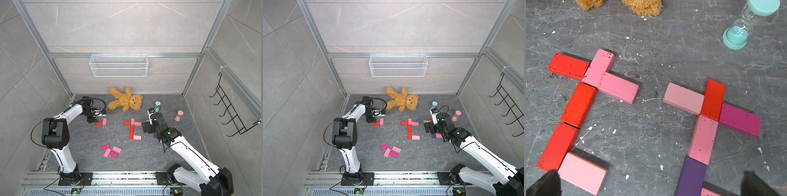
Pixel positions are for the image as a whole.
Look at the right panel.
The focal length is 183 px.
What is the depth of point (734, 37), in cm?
32.8
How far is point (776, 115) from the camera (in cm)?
29.9
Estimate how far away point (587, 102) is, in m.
0.280
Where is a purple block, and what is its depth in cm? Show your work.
Location: (689, 184)
Endpoints: (677, 182), (701, 189)
Span in the image = √((701 - 677)² + (189 - 182)²) = 25 px
Actual span ≈ 3.3 cm
Distance = focal length · actual span / span in the image = 183 · 3.3 / 25 = 24.2 cm
